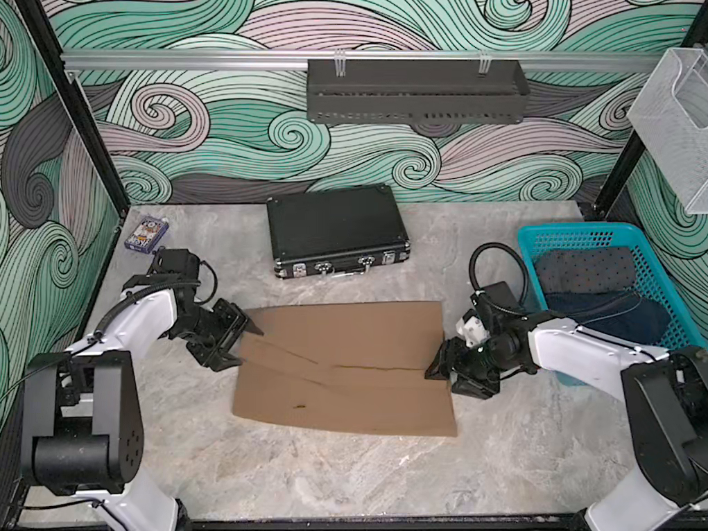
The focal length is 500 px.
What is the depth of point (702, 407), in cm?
51.6
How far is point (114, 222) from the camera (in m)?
1.252
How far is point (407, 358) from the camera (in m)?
0.929
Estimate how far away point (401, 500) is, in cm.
81.2
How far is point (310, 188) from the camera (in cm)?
124.5
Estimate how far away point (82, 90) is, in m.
1.036
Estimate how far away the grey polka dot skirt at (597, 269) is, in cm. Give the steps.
Endpoints: (559, 269), (635, 269)
Actual size: about 15.1 cm
Apparent size = 635 - 559 = 76 px
Distance from the camera = focal length * actual size / apparent size = 500 * 15.1 / 76 = 99.3 cm
